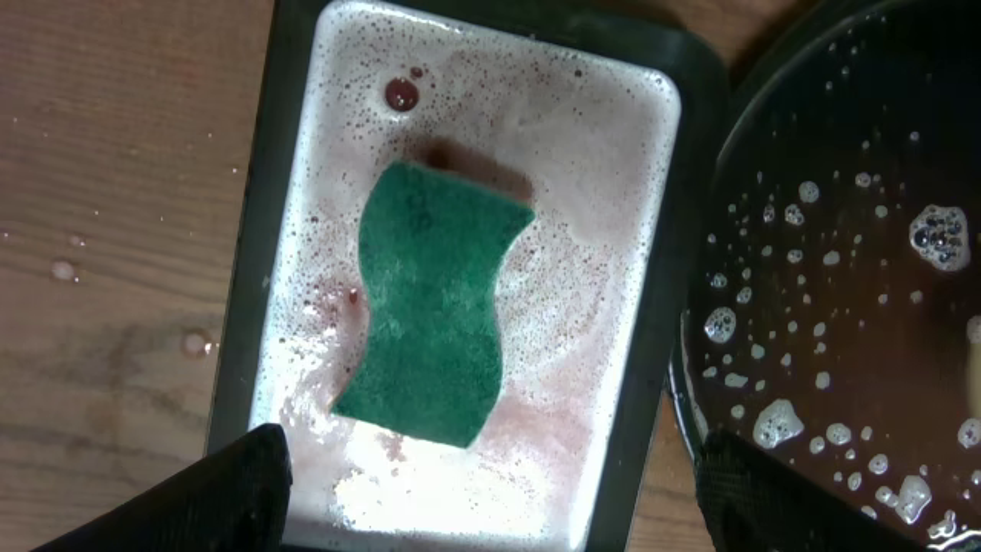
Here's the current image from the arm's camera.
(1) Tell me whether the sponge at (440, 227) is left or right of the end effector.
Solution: left
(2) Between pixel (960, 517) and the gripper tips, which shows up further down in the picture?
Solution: pixel (960, 517)
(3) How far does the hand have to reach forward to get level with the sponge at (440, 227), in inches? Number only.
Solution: 5.0
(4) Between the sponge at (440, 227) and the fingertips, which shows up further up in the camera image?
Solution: the sponge at (440, 227)
